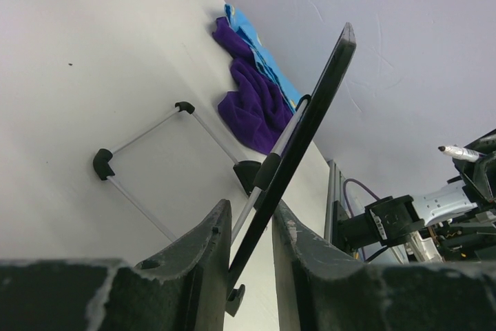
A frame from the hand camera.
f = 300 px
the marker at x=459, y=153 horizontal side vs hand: Right
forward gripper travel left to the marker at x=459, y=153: 8.7 centimeters
